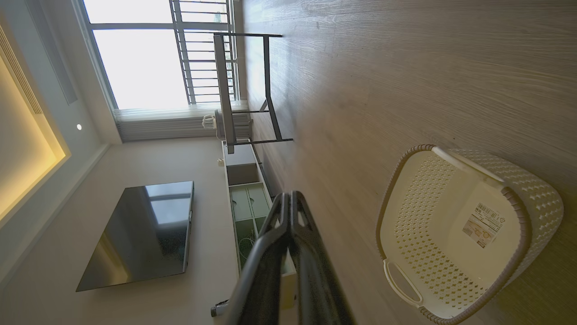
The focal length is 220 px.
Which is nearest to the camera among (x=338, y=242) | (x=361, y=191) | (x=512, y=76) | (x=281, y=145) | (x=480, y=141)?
(x=512, y=76)

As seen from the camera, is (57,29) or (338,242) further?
(57,29)

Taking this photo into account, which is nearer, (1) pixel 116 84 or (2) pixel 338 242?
(2) pixel 338 242

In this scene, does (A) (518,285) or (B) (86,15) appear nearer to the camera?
(A) (518,285)

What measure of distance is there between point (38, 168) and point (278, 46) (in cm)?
275.6

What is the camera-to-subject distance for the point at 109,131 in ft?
10.736

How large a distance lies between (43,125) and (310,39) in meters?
2.970

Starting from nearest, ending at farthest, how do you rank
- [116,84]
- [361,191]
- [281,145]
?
1. [361,191]
2. [281,145]
3. [116,84]

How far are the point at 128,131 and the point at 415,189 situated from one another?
4.044 m

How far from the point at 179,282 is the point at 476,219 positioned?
73.71 inches

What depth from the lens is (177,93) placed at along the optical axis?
3.532 m

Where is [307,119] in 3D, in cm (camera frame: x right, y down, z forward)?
(11.3, -24.3, 128.8)

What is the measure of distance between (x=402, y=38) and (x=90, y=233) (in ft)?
8.828

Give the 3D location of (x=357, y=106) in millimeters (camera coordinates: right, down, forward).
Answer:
(250, -198, 798)

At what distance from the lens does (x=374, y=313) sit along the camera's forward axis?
816 millimetres

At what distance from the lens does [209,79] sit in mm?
3545

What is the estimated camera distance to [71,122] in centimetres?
270.8

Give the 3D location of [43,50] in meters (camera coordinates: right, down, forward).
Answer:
(-2.727, -1.240, 2.315)

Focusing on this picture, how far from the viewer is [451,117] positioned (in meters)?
0.465

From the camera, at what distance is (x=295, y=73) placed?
1.395 m

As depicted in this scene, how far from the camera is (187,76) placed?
11.283 feet

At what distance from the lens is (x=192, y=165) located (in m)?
2.965

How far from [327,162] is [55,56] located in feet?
11.535
